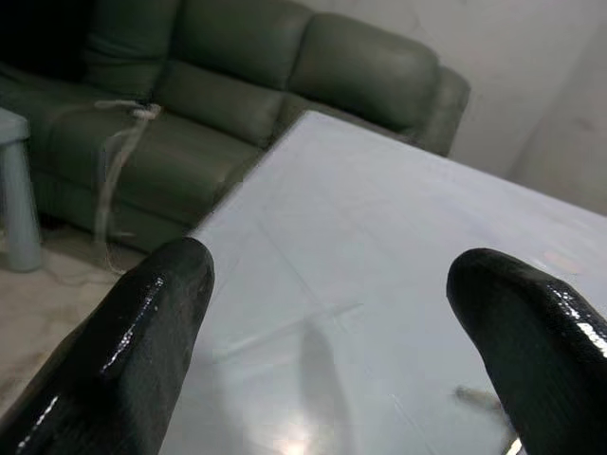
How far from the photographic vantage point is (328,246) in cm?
32.0

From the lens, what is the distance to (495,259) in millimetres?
89

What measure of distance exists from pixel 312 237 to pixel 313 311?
0.311 ft

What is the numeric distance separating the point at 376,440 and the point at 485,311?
11.9cm

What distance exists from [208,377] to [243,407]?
0.068 feet

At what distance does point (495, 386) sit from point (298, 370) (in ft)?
0.419

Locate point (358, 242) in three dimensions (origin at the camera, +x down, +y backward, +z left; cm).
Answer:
(1.4, -34.5, -4.5)

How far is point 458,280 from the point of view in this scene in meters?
0.098

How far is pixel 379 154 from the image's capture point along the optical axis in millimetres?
669

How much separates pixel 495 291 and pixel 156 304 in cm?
6.9

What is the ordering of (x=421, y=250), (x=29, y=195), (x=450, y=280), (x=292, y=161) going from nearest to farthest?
(x=450, y=280), (x=421, y=250), (x=292, y=161), (x=29, y=195)

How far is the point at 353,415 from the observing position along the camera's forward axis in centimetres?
18.3

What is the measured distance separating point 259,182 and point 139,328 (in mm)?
335

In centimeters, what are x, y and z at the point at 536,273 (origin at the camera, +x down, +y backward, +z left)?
(1.0, -7.8, -4.7)

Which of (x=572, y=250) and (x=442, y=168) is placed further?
(x=442, y=168)

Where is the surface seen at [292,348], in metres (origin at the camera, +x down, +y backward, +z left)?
(0.066, -0.207, 0.008)

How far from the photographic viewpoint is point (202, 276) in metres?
0.091

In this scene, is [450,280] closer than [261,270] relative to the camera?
Yes

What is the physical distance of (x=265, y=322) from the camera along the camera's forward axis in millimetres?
217

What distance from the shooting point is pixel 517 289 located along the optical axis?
7.6 centimetres

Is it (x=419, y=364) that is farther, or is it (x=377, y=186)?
(x=377, y=186)

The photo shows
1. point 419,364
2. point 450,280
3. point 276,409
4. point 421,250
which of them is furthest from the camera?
point 421,250

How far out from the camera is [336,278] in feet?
0.923
